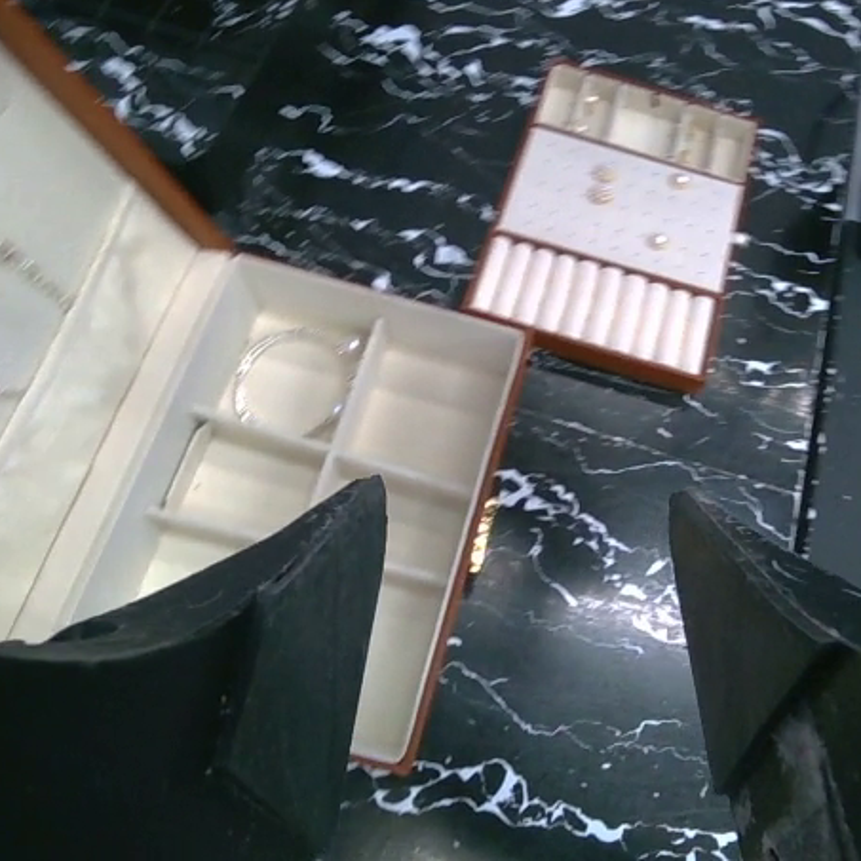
(1) Estimate how far the box near 607,253 sits to the left or right of the gripper tips. [inches]
Solution: It's 1.7 inches right.
(2) By how much should the gripper move forward to bring its tips level with the box near 607,253 (inches)?
Solution: 11.9 inches in the pointing direction.
